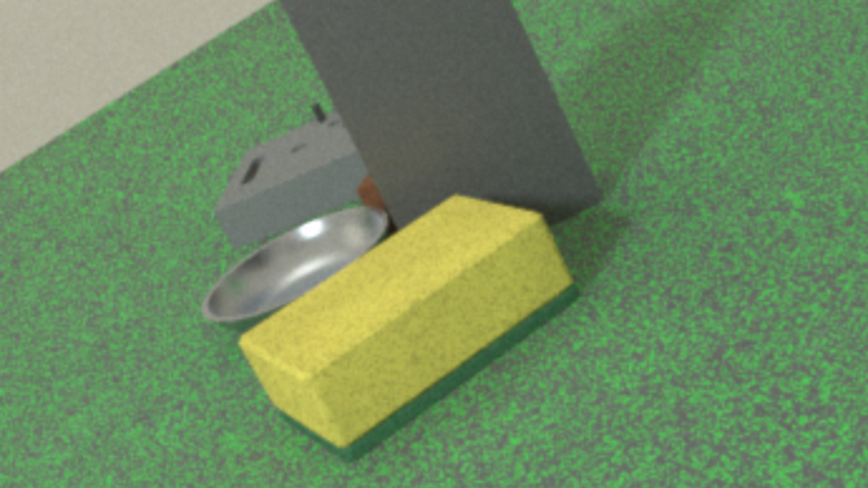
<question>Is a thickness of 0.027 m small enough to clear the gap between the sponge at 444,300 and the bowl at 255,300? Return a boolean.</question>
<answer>true</answer>
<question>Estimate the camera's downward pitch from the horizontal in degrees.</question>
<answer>20</answer>
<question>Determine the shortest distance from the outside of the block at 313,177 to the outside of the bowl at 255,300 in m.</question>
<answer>0.076</answer>
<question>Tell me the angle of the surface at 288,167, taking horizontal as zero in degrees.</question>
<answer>1</answer>
